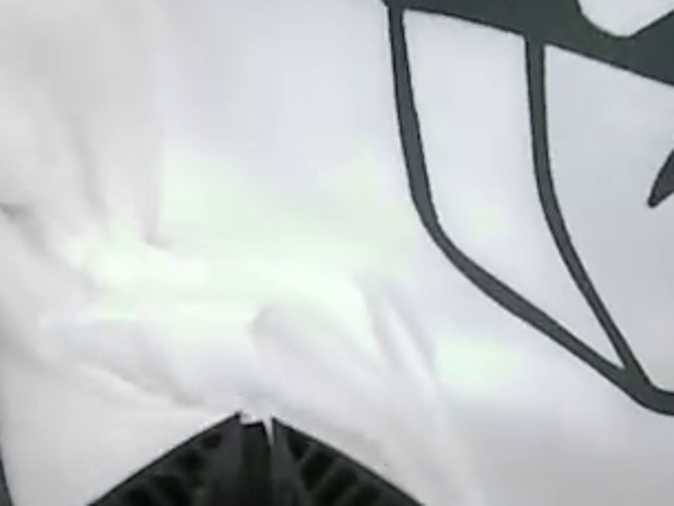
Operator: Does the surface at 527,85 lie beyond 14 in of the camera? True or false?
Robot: False.
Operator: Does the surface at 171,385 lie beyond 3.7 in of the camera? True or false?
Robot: True.
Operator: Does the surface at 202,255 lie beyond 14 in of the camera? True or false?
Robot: False.
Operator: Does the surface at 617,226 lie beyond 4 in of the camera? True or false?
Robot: True.
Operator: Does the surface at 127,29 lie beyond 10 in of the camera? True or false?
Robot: False.
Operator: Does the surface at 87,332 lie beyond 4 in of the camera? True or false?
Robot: True.
